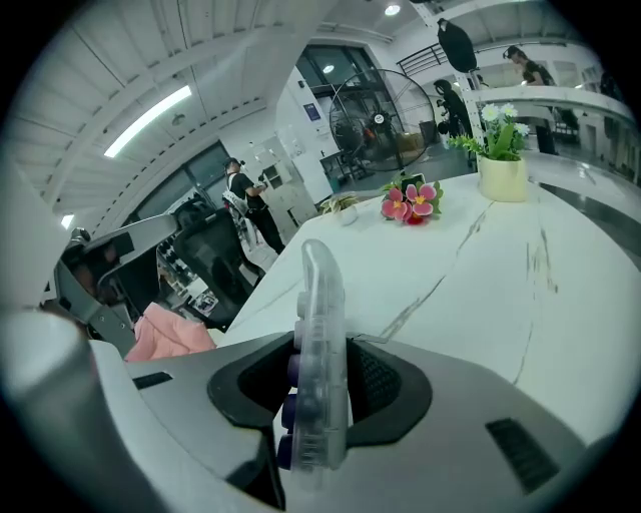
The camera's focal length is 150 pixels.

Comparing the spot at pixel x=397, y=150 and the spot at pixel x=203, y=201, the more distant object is the spot at pixel x=397, y=150.
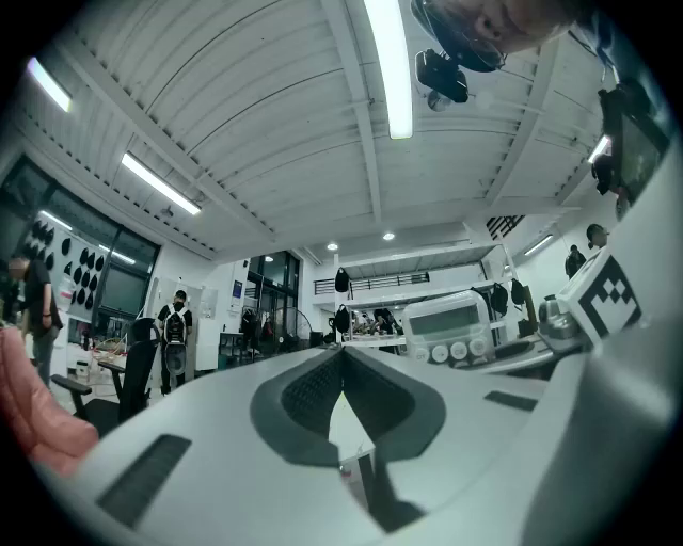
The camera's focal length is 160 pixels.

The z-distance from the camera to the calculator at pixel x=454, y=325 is 14.2 cm.
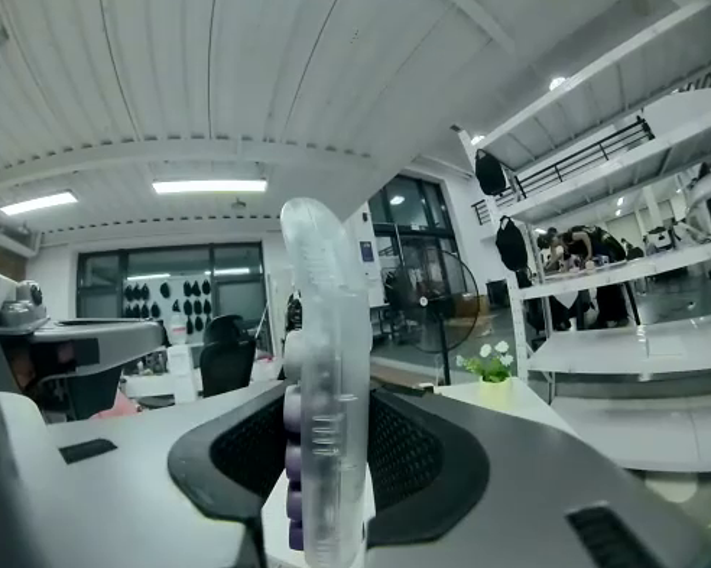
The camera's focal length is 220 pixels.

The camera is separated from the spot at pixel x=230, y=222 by 330.2 cm.
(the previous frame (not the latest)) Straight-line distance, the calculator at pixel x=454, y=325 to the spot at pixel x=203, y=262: 438.9 cm.
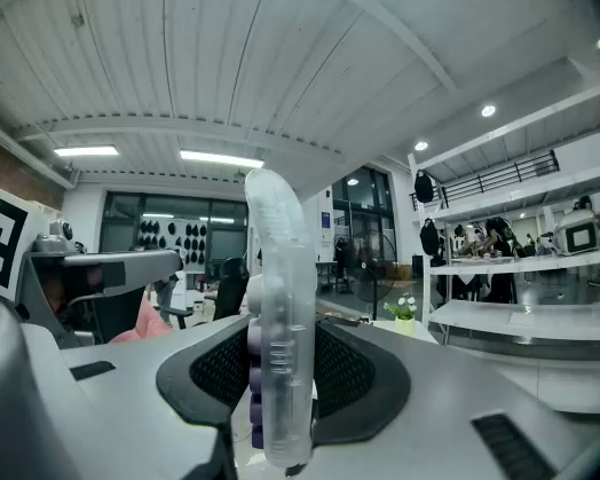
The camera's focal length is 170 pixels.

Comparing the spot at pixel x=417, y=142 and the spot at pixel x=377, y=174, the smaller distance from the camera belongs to the spot at pixel x=417, y=142.
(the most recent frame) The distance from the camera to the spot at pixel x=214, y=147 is 236.0 cm.
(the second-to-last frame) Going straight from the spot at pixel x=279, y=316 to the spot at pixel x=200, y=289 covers 148.7 cm.
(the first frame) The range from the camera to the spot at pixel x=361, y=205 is 45.5 cm.
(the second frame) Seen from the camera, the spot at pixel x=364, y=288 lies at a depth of 768.2 cm.
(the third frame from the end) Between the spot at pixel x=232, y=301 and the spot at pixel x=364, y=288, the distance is 561.8 cm.
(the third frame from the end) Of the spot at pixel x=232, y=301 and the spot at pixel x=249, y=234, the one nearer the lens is the spot at pixel x=249, y=234.
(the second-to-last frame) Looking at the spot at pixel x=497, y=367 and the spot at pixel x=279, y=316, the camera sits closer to the spot at pixel x=497, y=367.
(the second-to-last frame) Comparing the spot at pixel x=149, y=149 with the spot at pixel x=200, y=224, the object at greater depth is the spot at pixel x=200, y=224.
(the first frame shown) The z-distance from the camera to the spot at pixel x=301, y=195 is 291.6 cm.
